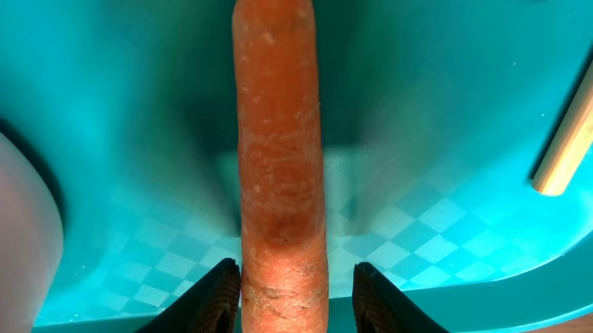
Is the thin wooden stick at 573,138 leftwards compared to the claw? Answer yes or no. no
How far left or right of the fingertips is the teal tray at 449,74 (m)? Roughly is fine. right by 0.04 m
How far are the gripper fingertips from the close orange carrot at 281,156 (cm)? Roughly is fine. 4 cm
